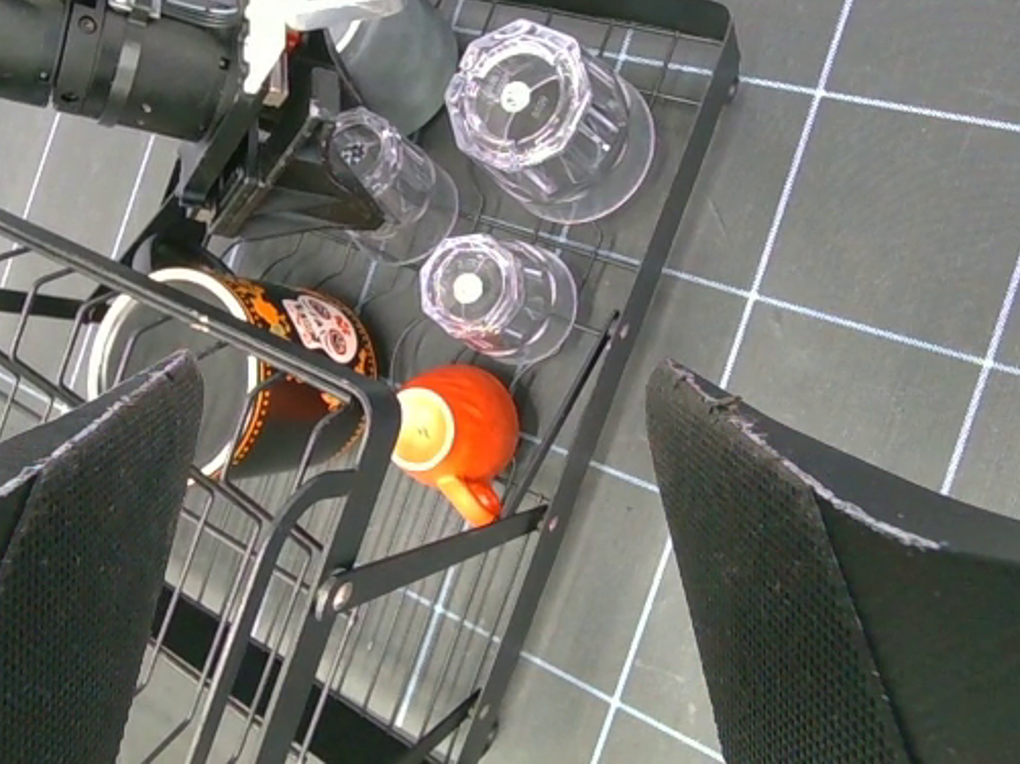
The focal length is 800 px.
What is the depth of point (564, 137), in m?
0.34
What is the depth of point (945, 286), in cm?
36.6
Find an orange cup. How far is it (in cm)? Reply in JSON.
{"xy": [459, 437], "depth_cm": 37.2}
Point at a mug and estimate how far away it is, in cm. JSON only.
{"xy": [255, 437], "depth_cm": 35.6}
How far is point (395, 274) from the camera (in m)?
0.48
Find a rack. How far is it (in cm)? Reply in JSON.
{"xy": [355, 575], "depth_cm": 21.0}
